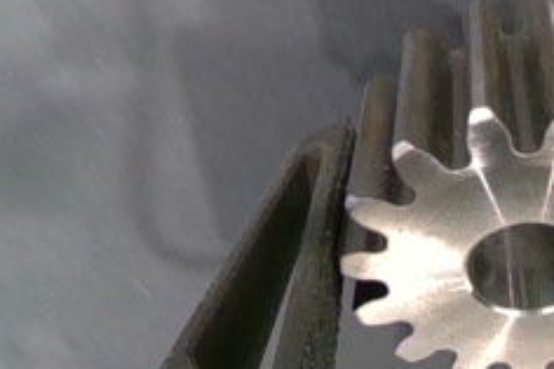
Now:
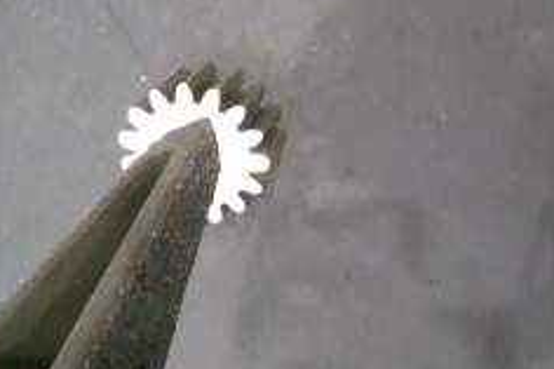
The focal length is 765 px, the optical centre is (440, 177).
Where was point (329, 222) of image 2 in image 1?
out of view
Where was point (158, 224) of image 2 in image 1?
on the gripper
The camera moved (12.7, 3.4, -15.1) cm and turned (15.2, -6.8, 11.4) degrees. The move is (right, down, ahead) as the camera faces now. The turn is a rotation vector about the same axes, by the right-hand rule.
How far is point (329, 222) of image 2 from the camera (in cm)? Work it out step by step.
In image 1: out of view, so can't triangulate
Depth: about 30.0 cm
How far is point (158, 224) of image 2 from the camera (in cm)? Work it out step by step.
In image 1: it moves with the camera, so can't triangulate
Depth: about 10.0 cm
